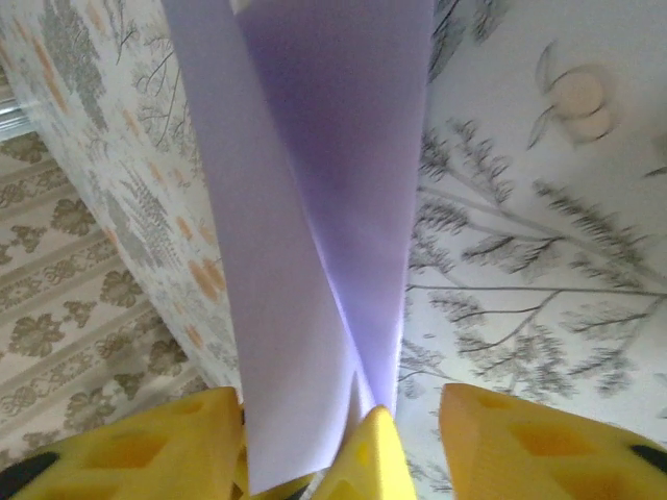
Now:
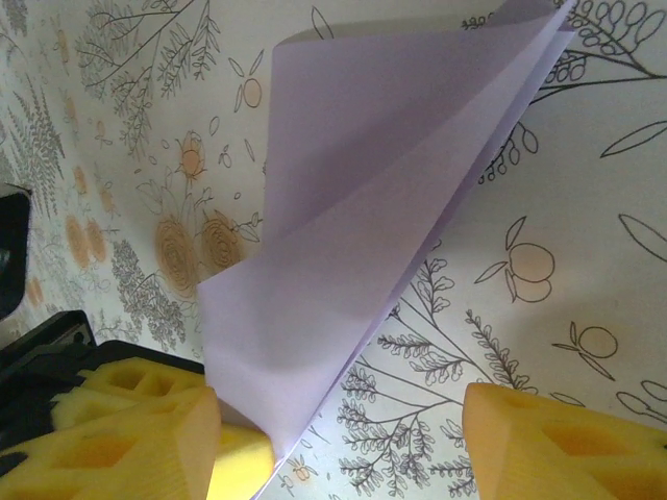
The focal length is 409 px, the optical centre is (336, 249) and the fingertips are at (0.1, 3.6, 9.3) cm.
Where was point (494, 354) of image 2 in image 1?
[584, 217]
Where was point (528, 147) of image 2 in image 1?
out of view
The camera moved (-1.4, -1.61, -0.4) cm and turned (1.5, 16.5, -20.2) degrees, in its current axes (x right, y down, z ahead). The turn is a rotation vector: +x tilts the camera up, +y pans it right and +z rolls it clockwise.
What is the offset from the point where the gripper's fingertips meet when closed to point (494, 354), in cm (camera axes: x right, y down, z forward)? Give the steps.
Same point in image 1: (584, 217)
Lens distortion: small
Without the rotation = (584, 217) rotated by (-1.5, -16.5, 20.2) degrees = (440, 289)
Shift in y = 289 - 354 = -65 px
Pixels from centre = 289 - 249 = 40 px
Depth = (focal length · move down - pixels from centre · move ahead) / shift = (409 · (-1.61) - 40 · (-0.4)) / (-65) = (-658.49 - (-16)) / (-65) = -642.49 / (-65) = 9.9 cm
Right of the camera = (x - centre x) · depth / focal length = (494 - 336) · 9.9 / 409 = 3.8 cm
Down from the camera = (y - centre y) · depth / focal length = (354 - 249) · 9.9 / 409 = 2.5 cm
From the fingertips = (right, down, depth) - fingertips = (3.8, 2.5, 9.9) - (0.1, 3.6, 9.3) = (3.7, -1.1, 0.6) cm
Would the fingertips close on that exact spot? maybe
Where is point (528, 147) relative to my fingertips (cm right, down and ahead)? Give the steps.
Same point in image 1: out of view, so can't triangulate
Depth by eye ≈ 8.3 cm
Right of the camera = (x - centre x) · depth / focal length = (528 - 336) · 8.3 / 409 = 3.9 cm
Down from the camera = (y - centre y) · depth / focal length = (147 - 249) · 8.3 / 409 = -2.1 cm
From the fingertips = (right, down, depth) - fingertips = (3.9, -2.1, 8.3) - (0.1, 3.6, 9.3) = (3.8, -5.7, -1.0) cm
Would the fingertips close on that exact spot? no
